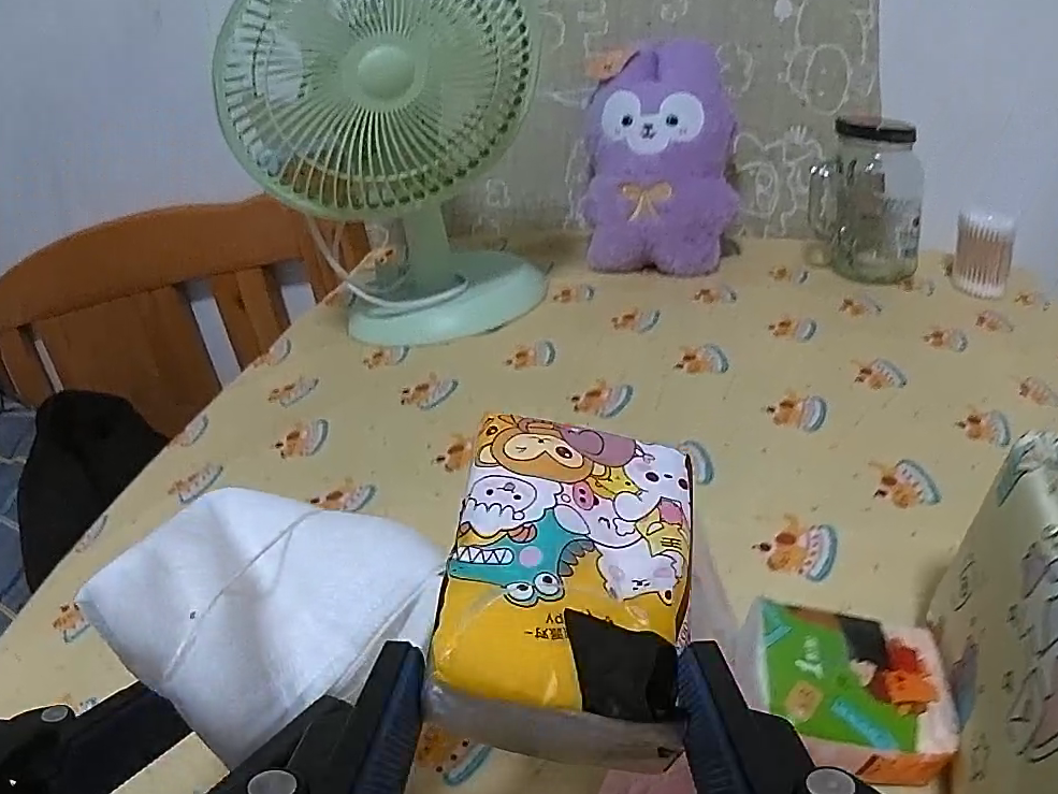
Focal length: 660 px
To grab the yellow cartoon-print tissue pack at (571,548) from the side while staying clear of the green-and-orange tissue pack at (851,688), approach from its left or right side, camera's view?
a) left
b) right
a)
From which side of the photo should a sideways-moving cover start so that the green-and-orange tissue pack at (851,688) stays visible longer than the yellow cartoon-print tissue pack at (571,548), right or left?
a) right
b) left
b)
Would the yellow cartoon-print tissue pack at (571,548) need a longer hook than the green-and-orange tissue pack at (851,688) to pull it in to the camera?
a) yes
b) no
b)
